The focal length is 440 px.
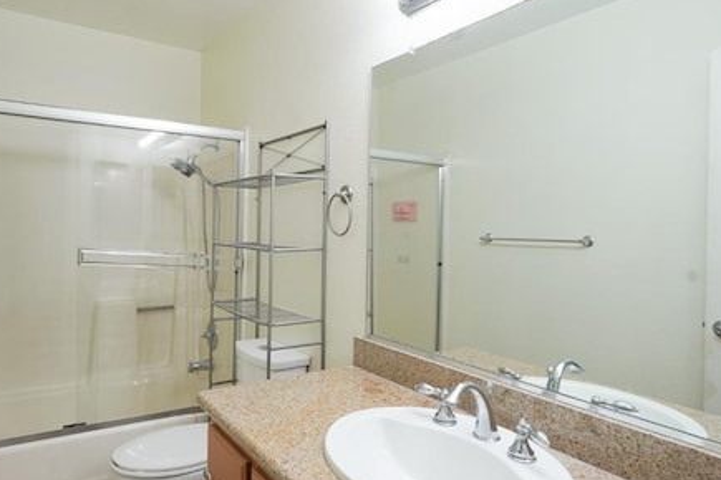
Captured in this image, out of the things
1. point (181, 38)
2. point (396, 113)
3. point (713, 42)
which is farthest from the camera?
point (181, 38)

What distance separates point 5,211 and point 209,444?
200 cm

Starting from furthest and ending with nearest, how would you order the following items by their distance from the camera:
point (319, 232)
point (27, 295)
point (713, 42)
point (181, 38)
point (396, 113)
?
1. point (181, 38)
2. point (27, 295)
3. point (319, 232)
4. point (396, 113)
5. point (713, 42)

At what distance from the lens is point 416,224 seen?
1.48 m

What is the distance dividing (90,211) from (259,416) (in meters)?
1.84

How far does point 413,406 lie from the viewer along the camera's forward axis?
1247mm

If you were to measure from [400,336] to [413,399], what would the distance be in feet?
0.78

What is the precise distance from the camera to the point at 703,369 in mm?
945

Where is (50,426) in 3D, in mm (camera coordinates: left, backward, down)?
(1560, -2011, 939)

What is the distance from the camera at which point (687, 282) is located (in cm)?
95

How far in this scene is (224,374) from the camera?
2504 mm

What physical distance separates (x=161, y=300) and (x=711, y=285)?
2428 millimetres

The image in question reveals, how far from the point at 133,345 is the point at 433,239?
1.94 meters

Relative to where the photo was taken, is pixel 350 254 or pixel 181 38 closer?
pixel 350 254

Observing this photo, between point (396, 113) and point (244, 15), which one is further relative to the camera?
point (244, 15)

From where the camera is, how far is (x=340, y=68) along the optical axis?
1.72 meters

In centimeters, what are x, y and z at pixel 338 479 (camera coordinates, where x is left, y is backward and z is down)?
(5, -85, 46)

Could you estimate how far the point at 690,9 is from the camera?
93cm

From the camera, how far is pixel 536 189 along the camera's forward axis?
1185mm

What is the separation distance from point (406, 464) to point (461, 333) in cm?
41

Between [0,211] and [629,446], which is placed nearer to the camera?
[629,446]

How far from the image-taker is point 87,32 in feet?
8.14

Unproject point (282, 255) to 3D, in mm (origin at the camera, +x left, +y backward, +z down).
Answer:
(398, -2138, 77)
